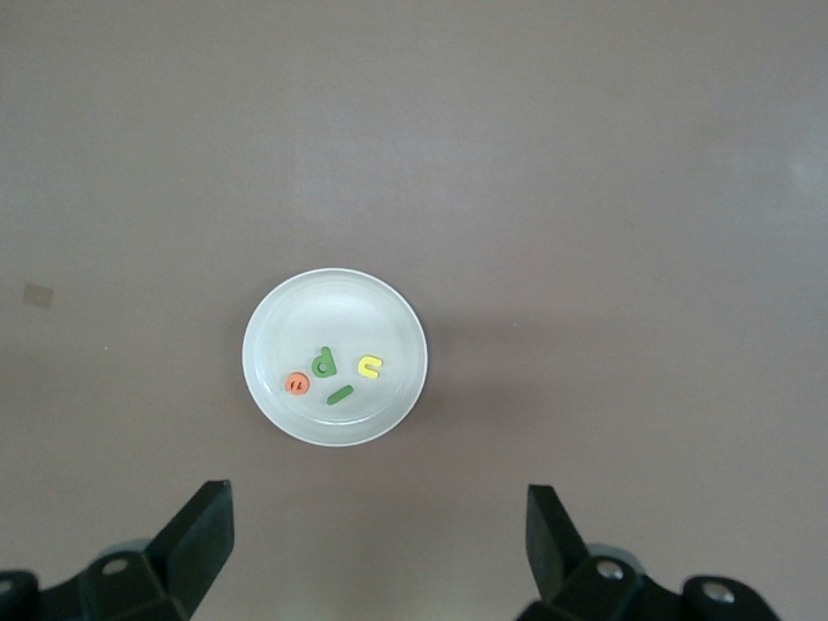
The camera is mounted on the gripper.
### If the end effector travels 0.22m straight along where it's pointed, does it stop short of the beige plate @ (334, 302)? Yes or no?
Yes

### Compared with the jaws, is the beige plate @ (334, 302) on the left or the right? Answer in a sentence.
Aligning the TCP with the beige plate @ (334, 302) requires a shift to the left.

